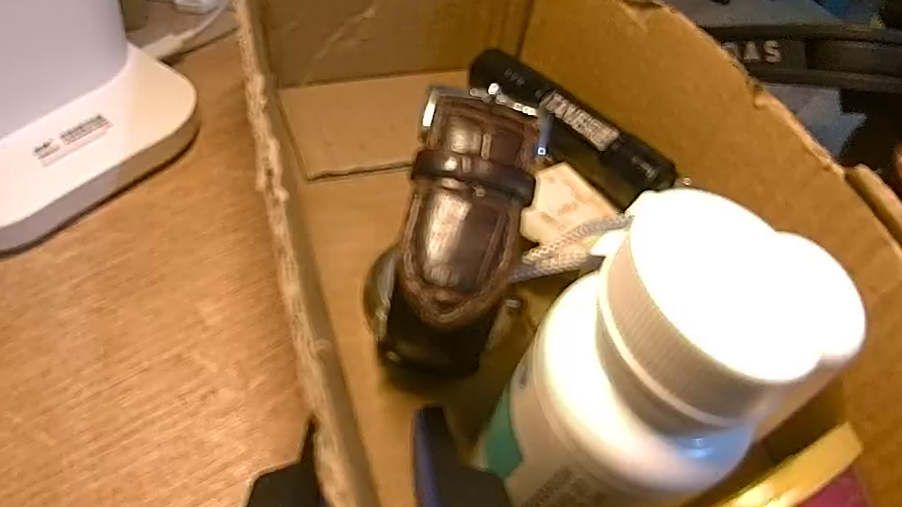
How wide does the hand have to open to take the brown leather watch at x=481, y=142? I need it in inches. ~0.8 in
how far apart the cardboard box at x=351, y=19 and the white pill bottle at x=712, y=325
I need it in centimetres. ~17.7 cm
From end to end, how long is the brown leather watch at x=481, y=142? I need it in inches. ~2.3 in
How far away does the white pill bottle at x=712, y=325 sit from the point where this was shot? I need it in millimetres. ~62 mm
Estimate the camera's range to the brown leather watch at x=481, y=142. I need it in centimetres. ~10.0 cm
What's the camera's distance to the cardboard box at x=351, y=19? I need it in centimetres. ~19.9 cm
